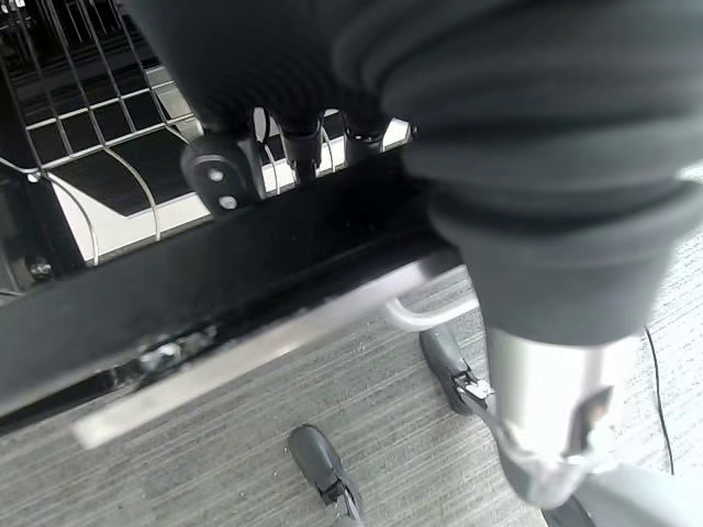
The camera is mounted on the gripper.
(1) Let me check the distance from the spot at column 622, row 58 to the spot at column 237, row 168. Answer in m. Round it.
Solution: 0.09m
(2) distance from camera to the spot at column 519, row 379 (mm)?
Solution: 73mm
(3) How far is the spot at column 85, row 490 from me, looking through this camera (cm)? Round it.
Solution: 57cm
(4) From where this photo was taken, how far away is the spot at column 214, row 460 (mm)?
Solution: 606mm
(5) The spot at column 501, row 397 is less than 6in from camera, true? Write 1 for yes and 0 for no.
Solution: 1
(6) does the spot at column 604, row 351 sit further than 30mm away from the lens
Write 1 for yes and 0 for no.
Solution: 1
